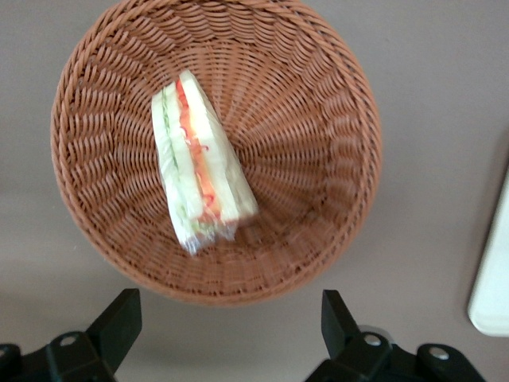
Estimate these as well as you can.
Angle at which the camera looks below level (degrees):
74
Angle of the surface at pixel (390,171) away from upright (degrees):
90
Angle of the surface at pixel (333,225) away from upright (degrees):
25
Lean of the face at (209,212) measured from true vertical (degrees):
62
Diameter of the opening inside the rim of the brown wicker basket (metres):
0.27
